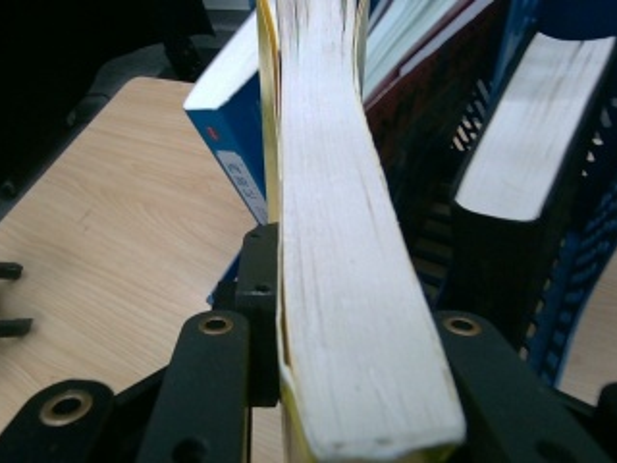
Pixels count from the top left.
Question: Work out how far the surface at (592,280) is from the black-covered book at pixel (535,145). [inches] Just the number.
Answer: 4.5

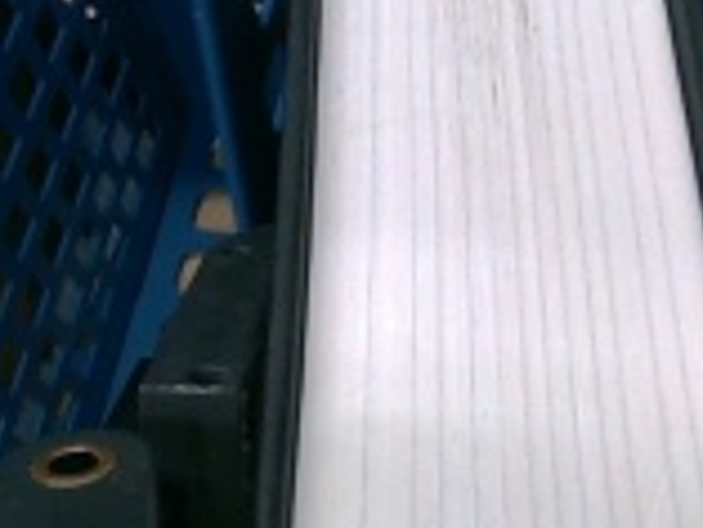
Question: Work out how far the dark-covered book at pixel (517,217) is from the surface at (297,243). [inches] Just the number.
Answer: 0.8

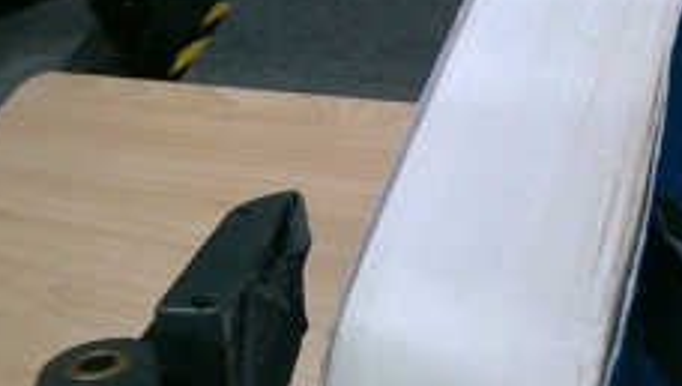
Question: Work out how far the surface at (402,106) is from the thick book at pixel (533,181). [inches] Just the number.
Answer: 14.1

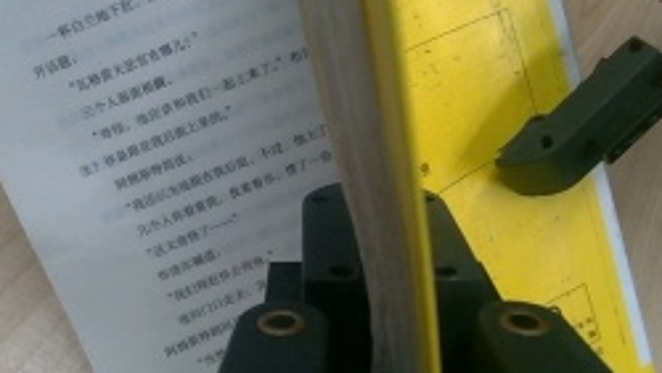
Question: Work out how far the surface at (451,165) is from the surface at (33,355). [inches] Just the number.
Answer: 5.3

